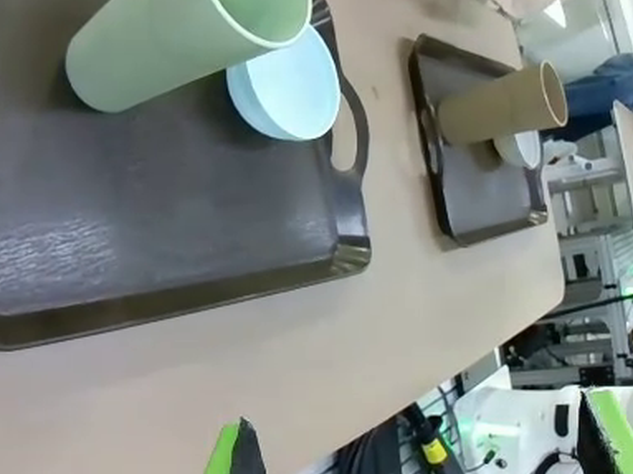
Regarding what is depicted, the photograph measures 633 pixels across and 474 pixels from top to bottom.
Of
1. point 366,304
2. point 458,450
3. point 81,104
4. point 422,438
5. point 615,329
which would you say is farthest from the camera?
point 615,329

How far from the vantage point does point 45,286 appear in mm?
348

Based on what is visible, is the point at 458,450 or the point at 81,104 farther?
the point at 458,450

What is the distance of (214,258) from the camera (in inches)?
18.01

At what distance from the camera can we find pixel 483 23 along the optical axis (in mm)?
983

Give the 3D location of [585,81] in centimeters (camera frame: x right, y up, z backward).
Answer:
(117.8, 68.1, -240.0)

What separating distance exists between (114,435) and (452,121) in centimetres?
57.6

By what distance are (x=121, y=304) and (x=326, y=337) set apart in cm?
22.5

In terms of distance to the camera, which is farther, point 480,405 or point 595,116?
point 595,116

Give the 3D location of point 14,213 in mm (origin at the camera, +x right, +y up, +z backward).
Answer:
(-186, 12, -338)

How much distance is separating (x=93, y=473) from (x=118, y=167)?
0.205m

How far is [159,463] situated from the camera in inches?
15.55

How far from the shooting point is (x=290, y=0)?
0.332 m

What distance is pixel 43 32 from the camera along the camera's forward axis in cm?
36.2

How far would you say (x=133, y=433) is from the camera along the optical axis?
384 millimetres

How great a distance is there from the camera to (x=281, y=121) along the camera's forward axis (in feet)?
1.496

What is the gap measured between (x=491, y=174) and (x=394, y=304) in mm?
353

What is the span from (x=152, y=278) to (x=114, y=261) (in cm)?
3.3

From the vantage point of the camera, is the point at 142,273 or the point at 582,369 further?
the point at 582,369

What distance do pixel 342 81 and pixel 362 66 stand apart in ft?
0.290

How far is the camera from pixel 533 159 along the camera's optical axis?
3.035 ft

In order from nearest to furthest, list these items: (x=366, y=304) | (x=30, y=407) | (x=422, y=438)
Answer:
(x=30, y=407) < (x=366, y=304) < (x=422, y=438)

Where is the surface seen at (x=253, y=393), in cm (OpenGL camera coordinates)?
(-5.2, -12.7, -47.5)
